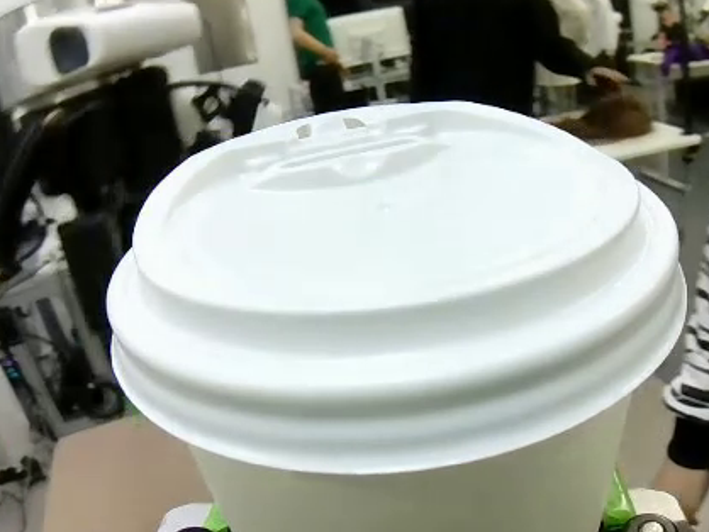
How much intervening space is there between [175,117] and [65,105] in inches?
2.53

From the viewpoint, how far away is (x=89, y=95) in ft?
0.96

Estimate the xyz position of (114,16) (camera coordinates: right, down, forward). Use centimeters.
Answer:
(-11.6, -12.1, 26.7)

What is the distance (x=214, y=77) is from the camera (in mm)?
6019

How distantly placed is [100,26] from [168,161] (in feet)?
0.30

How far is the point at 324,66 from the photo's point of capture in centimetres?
436.9

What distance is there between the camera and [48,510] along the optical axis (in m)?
0.74

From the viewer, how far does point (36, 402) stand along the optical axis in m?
2.18

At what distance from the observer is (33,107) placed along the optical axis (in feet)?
0.96

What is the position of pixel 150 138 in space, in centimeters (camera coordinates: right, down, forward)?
(-11.2, -7.0, 32.2)

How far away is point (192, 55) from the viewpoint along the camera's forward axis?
19.331 feet

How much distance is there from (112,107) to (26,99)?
4.9 centimetres

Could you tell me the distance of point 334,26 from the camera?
471.0 centimetres

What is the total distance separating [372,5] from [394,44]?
163.3 cm

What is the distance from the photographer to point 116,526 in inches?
27.57

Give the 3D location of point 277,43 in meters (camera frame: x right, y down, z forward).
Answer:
(-0.816, -2.320, 6.128)
